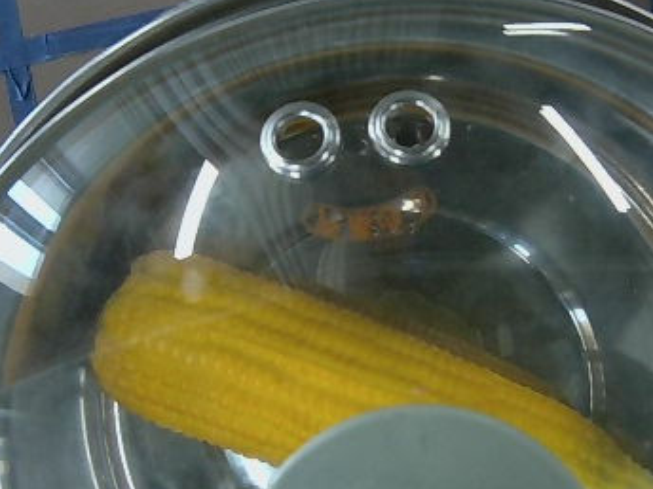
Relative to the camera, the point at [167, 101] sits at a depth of 21.4 centimeters.
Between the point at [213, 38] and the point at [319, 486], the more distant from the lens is the point at [213, 38].
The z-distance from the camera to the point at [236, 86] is 21.7 centimeters.
